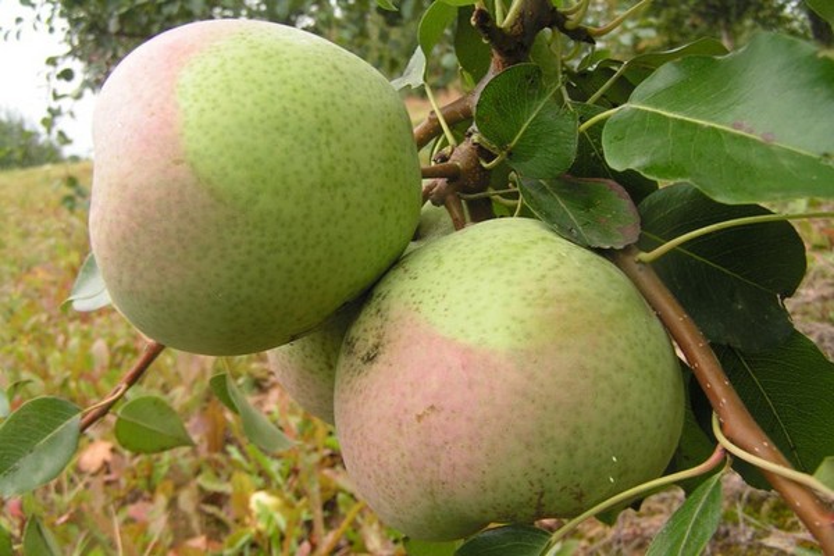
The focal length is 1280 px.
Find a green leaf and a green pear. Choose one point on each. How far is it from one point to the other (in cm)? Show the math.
Green leaf: at (726, 266), depth ≈ 31.0 cm
Green pear: at (502, 382), depth ≈ 27.3 cm
Difference across the image ≈ 6.2 cm
Depth difference = 31.0 - 27.3 = 3.7 cm
Total distance = sqrt(difference across the image^2 + depth difference^2) = sqrt(6.2^2 + 3.7^2) = 7.2 cm
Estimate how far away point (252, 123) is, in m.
0.284
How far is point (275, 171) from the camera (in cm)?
28.3
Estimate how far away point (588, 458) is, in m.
0.275
